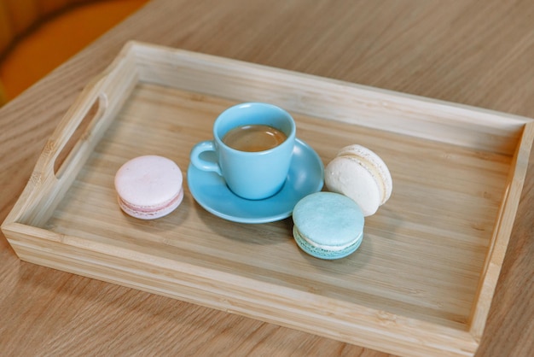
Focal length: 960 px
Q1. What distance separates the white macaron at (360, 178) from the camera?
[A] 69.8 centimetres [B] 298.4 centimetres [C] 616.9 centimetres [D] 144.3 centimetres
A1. [A] 69.8 centimetres

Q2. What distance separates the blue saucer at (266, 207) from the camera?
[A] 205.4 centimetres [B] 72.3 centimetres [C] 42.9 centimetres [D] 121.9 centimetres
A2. [B] 72.3 centimetres

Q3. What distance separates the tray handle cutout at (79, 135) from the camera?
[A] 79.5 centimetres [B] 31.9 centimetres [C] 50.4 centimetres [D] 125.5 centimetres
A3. [A] 79.5 centimetres

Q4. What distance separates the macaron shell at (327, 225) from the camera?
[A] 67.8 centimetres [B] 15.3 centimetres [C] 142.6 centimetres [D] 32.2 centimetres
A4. [A] 67.8 centimetres

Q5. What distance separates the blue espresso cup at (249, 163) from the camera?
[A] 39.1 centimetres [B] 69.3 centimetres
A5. [B] 69.3 centimetres

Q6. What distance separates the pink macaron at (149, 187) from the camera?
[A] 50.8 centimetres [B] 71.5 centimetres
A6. [B] 71.5 centimetres

